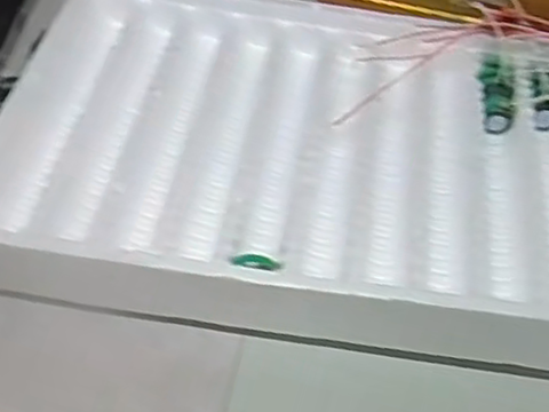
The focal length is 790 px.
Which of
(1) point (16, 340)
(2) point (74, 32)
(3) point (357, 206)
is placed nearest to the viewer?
(1) point (16, 340)

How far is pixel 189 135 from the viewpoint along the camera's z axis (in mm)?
469

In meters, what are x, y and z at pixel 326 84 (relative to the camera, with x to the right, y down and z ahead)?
(0.033, -0.078, 0.506)

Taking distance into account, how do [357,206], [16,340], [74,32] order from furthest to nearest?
[74,32] > [357,206] > [16,340]

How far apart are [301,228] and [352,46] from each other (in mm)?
162

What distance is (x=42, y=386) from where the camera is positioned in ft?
1.23

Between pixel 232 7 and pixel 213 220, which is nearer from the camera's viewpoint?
pixel 213 220

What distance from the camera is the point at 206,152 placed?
1.516 feet

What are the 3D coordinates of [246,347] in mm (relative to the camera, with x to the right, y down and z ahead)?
(-14, 71, 393)

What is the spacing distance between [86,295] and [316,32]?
24.2 cm

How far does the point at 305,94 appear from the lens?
501mm

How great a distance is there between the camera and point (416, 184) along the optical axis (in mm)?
451

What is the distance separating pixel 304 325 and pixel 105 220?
119mm

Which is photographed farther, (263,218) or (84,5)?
(84,5)

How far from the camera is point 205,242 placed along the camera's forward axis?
1.360 ft

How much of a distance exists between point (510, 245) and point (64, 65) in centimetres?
28.7

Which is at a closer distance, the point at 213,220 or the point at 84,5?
the point at 213,220

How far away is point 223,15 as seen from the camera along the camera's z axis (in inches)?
21.29

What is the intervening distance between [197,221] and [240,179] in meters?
0.04

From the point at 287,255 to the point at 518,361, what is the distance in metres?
0.13

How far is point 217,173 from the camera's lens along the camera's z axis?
45.2 centimetres

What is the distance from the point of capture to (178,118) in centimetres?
47.8

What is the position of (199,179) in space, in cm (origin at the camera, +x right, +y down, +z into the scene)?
(-4.2, -1.5, 44.7)
